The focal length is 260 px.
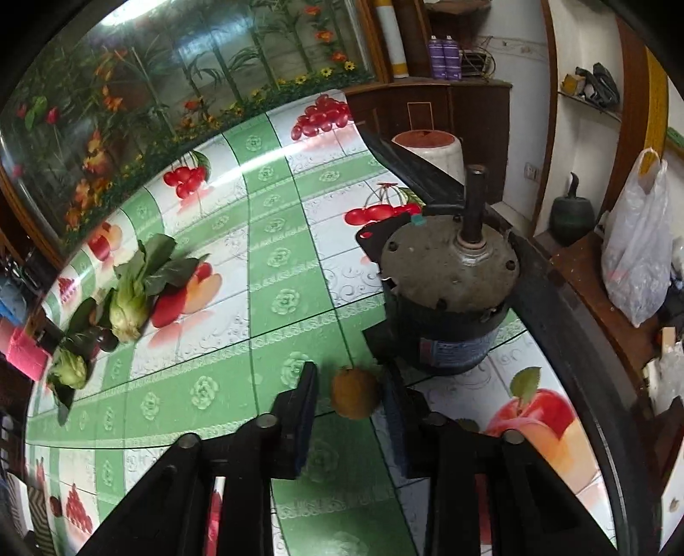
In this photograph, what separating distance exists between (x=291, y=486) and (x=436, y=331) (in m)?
0.100

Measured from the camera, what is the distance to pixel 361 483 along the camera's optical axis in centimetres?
10.0

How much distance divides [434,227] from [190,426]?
0.177 metres

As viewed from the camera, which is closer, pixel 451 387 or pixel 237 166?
pixel 451 387

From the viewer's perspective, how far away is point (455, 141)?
29.94 inches

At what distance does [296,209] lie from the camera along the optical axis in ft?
0.803

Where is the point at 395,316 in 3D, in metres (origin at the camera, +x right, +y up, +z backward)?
(0.020, -0.005, -0.103)

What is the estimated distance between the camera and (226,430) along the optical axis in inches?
5.07

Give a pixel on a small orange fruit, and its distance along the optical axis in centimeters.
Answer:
(355, 393), 11.2 centimeters

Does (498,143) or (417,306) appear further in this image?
(498,143)

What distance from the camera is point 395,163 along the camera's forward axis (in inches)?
9.83

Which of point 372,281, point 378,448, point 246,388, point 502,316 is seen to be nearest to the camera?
point 502,316

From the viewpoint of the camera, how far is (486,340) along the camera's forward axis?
94mm

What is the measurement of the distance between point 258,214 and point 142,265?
0.135 meters

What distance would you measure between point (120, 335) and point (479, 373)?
285 mm

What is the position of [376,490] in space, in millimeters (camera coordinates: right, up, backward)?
(15, -84, -97)

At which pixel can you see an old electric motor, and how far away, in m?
(449,299), 0.083 m

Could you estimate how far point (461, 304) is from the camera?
81mm

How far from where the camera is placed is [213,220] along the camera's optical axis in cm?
28.3
